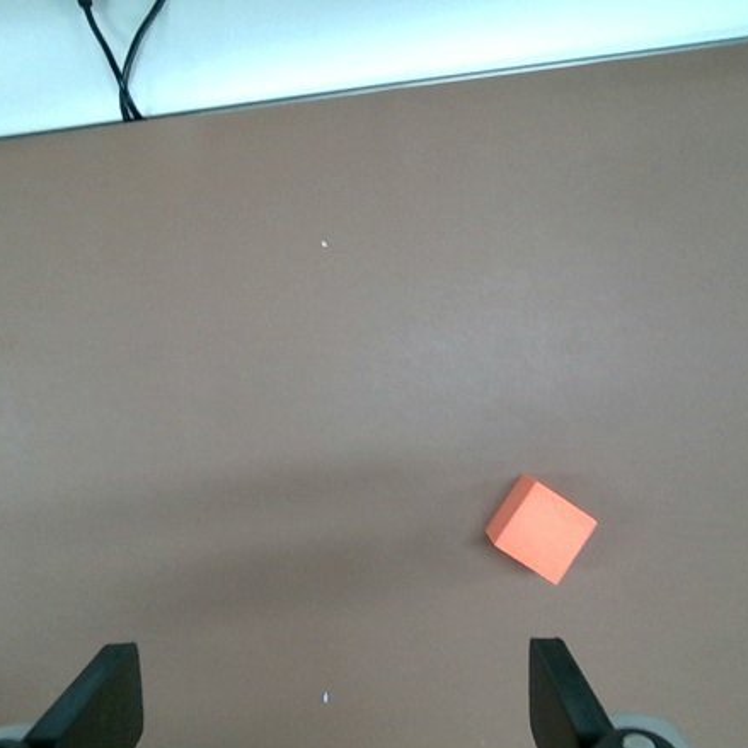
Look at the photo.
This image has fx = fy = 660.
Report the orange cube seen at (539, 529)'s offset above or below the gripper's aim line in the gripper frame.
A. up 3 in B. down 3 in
B
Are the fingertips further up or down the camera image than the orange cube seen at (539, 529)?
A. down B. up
A
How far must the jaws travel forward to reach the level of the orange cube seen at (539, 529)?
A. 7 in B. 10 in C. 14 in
C
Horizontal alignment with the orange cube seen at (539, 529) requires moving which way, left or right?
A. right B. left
A
